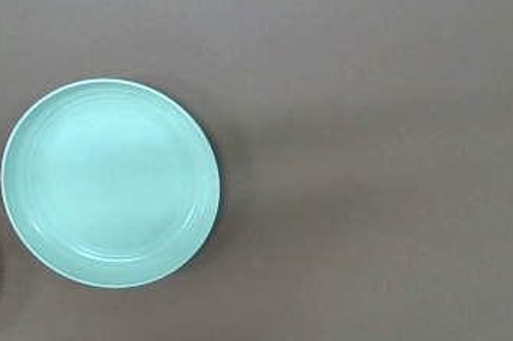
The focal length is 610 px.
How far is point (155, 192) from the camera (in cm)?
56.5
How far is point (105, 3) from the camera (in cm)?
53.1
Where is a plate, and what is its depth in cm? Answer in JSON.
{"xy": [109, 170], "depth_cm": 56.2}
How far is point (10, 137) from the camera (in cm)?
53.5
